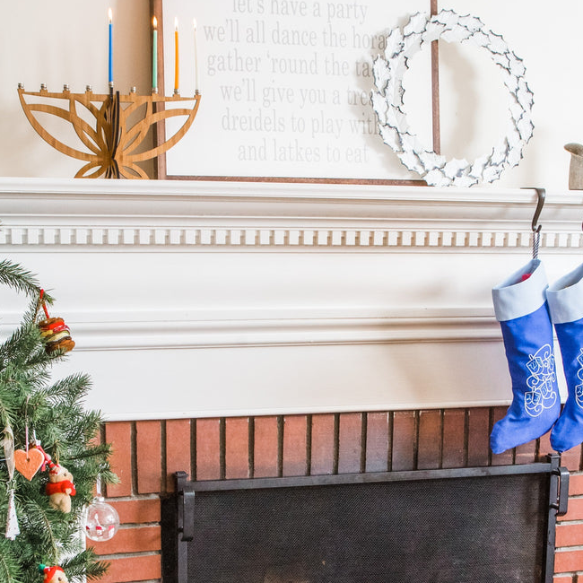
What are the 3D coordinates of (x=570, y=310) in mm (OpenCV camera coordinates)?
(513, 35, 1364)

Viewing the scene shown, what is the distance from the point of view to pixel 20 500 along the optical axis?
0.95 m

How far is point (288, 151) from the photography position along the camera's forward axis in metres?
1.46

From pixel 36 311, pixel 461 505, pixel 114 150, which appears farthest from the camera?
pixel 461 505

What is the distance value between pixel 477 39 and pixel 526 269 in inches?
18.7

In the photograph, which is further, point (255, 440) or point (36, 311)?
point (255, 440)

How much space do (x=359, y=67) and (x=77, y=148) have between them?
0.59m

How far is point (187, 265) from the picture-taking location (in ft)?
4.33

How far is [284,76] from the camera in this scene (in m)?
1.45

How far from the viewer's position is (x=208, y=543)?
55.4 inches

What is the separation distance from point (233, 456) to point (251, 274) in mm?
352

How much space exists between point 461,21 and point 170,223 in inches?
28.5

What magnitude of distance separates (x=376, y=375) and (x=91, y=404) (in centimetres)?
54

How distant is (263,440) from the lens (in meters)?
1.41

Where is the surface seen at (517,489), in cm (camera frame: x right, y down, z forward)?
(47, 41, 154)

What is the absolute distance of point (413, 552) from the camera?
4.95ft

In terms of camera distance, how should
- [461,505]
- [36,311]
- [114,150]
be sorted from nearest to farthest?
1. [36,311]
2. [114,150]
3. [461,505]

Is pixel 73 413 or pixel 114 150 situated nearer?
pixel 73 413

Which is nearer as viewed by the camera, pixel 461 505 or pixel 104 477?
pixel 104 477

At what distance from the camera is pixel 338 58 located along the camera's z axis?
1478 mm

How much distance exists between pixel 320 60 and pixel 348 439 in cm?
76

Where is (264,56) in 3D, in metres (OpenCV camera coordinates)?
(-0.05, -0.47, 1.44)

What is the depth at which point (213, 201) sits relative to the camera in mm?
1250
